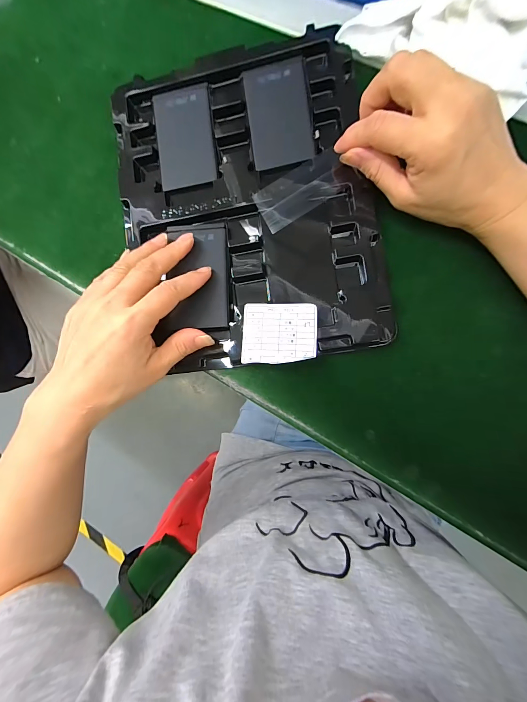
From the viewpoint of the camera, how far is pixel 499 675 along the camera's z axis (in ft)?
0.55

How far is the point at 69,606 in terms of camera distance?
0.23 metres

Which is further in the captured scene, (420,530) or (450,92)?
(420,530)

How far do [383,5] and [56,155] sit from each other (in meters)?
0.32

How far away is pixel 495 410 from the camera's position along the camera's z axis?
23.3cm

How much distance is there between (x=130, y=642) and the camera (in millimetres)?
189

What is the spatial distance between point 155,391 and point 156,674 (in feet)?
3.14

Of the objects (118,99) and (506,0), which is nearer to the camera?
(506,0)

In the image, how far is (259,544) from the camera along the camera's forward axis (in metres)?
0.23

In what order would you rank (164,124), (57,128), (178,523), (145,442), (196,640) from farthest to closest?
1. (145,442)
2. (178,523)
3. (57,128)
4. (164,124)
5. (196,640)

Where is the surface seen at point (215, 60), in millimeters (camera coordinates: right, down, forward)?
(-43, -264, 269)

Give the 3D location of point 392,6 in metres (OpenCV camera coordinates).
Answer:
(0.101, -0.272, 0.233)

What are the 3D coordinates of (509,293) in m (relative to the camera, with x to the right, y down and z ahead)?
(0.186, -0.044, 0.224)

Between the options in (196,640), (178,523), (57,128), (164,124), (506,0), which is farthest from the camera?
(178,523)

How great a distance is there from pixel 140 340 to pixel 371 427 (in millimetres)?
192

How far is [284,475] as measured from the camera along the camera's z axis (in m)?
0.35

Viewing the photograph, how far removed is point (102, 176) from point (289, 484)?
379 millimetres

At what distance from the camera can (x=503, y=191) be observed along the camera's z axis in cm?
19.4

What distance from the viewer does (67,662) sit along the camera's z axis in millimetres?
186

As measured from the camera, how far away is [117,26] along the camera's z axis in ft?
0.98

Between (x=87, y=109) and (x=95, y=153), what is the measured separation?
0.05 metres

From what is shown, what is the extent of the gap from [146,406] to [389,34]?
3.506 feet

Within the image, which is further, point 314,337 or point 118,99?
point 118,99
